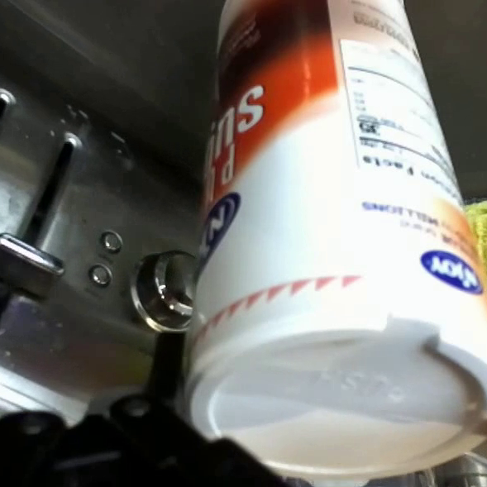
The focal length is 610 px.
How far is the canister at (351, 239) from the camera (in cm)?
14.7
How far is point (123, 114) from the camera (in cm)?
32.0
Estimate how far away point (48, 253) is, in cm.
24.7
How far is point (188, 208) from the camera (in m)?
0.317
